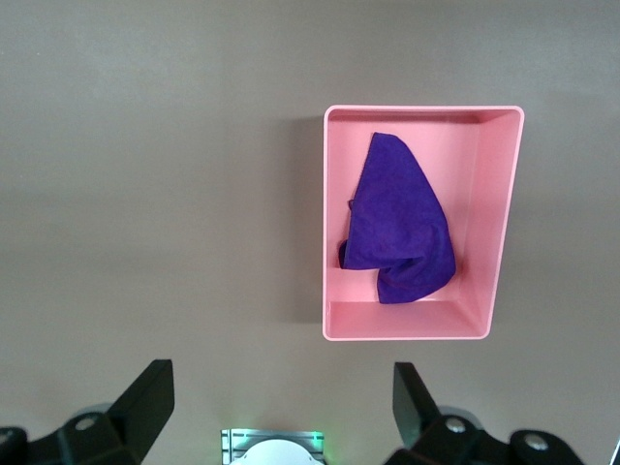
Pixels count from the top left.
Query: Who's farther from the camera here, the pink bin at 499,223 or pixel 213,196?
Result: pixel 213,196
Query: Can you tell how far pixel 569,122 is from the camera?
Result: 21.4 in
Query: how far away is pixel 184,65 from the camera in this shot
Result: 20.4 in
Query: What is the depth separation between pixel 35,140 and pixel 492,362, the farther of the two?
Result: 4.8 in
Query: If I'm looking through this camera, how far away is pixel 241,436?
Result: 28.3 in
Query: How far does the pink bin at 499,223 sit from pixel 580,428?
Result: 20.5 in
